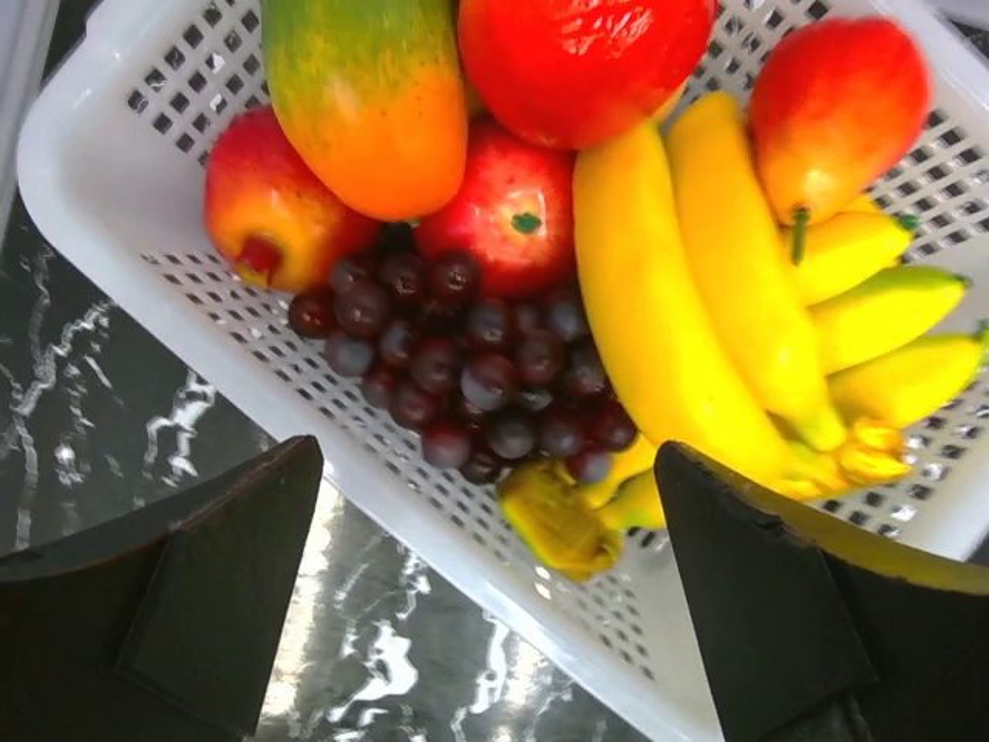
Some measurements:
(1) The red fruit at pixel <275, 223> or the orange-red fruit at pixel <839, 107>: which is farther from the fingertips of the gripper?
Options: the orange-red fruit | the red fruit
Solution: the orange-red fruit
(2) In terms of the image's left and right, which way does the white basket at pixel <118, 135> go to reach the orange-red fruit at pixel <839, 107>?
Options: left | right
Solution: right
